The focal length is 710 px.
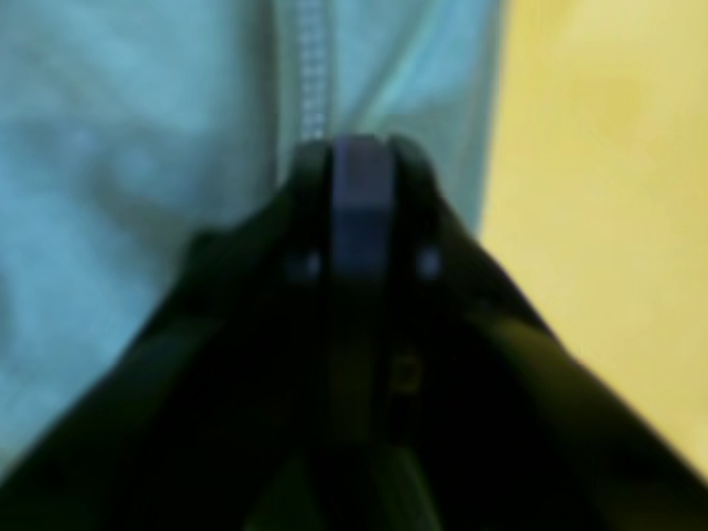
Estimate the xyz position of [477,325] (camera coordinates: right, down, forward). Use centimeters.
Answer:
(1.5, 0.7, 8.4)

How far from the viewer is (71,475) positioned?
0.203ft

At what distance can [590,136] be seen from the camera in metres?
0.156

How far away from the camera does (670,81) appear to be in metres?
0.159

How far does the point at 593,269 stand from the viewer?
0.154m

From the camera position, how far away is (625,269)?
0.155 m

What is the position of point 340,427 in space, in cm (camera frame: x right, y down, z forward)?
(-0.2, 2.4, 10.4)

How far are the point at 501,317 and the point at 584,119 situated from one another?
0.278 ft

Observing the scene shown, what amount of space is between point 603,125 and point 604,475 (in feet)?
0.366

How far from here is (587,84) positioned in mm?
156

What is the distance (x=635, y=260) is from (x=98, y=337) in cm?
11.2

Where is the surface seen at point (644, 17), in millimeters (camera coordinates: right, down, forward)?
(66, -56, 159)

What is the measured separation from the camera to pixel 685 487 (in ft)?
0.203

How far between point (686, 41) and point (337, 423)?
12.1cm

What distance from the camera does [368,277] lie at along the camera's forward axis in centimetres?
9.7

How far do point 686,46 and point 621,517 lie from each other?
5.34 inches

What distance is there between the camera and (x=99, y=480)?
0.201 ft
